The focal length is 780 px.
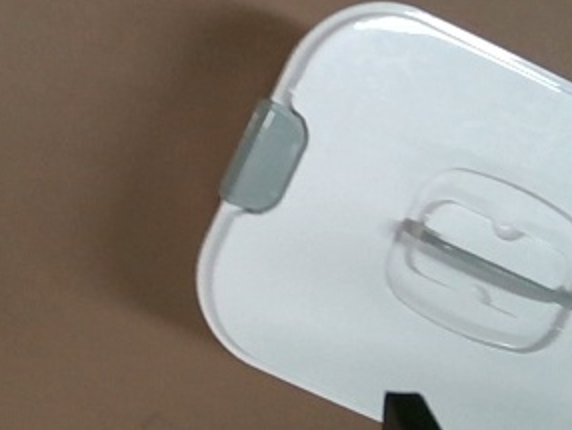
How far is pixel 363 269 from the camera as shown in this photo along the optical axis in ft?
1.570

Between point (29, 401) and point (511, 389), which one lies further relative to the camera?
point (29, 401)

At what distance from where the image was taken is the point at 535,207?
1.608ft

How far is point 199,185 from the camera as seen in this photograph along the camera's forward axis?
0.606 meters

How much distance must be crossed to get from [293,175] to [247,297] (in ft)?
0.256

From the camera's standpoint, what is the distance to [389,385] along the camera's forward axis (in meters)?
0.493

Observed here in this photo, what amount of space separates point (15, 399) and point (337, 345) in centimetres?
28.6

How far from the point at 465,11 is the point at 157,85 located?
0.249 metres

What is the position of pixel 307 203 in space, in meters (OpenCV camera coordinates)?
(0.011, -0.008, 0.464)

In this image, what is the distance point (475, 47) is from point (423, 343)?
181mm

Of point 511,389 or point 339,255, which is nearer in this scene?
point 339,255

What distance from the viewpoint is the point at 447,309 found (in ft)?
1.614

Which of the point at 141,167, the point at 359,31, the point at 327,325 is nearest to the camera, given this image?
the point at 359,31

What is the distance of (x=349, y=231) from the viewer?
0.472 meters

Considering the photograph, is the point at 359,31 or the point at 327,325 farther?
the point at 327,325

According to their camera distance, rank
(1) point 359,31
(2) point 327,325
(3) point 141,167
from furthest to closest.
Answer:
(3) point 141,167 → (2) point 327,325 → (1) point 359,31

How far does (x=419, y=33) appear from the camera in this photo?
17.94 inches

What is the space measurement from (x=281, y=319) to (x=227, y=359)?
0.175m

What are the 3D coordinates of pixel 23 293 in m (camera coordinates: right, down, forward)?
(-0.207, 0.061, 0.598)

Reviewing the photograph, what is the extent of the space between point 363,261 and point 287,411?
0.730 ft

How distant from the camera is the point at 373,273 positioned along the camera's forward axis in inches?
18.89

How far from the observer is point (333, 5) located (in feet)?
1.958

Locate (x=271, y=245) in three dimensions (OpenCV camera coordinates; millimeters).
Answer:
(-10, 17, 465)
